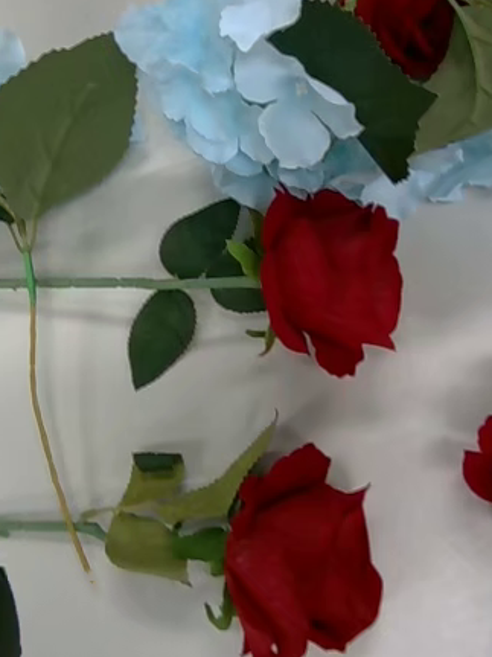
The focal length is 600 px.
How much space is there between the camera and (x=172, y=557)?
0.887ft

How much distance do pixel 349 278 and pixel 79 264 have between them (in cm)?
17.4

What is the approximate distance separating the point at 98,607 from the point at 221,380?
128 mm

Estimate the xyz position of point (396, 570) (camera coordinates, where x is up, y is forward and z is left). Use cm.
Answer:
(-11.4, 28.7, -7.1)

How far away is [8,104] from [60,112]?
25 millimetres

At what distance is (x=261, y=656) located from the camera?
0.851 ft

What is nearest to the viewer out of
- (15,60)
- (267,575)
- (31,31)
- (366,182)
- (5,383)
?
(267,575)

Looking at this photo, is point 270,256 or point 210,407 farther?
point 210,407

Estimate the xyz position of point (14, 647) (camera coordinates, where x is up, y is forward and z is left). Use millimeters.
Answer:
(-53, 105, 39)

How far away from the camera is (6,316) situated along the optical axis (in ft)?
1.186

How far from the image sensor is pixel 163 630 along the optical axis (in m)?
0.302

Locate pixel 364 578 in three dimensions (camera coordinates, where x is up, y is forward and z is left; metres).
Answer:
(-0.106, 0.258, -0.050)

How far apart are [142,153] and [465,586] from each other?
0.297 m

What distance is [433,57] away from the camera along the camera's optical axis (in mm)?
319

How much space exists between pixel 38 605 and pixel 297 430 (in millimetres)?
159

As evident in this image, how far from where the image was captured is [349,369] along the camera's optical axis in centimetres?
29.1

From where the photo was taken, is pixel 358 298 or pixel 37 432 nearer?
pixel 358 298

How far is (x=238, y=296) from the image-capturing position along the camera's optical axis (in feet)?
1.061

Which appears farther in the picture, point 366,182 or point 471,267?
point 471,267

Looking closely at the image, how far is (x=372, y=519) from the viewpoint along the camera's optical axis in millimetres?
295

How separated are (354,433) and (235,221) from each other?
0.127 meters

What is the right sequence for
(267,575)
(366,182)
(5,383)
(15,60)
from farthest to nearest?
1. (5,383)
2. (15,60)
3. (366,182)
4. (267,575)

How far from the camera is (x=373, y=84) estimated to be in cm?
20.7
